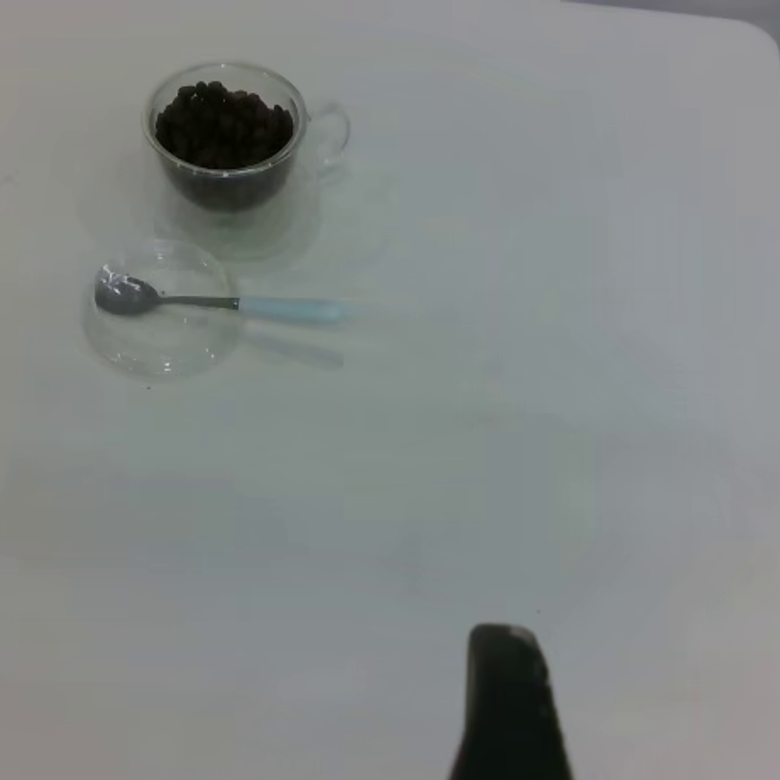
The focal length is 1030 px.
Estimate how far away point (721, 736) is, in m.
0.460
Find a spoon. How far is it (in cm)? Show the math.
Pixel: (119, 295)
Endpoints: (96, 292), (336, 321)
Apparent size = sqrt((336 - 96)**2 + (321 - 292)**2) = 242 px
Actual size ~ 13.4 cm
Depth = focal length * actual size / apparent size = 1030 * 13.4 / 242 = 57.0 cm
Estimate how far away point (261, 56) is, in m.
0.681
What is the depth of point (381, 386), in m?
0.549
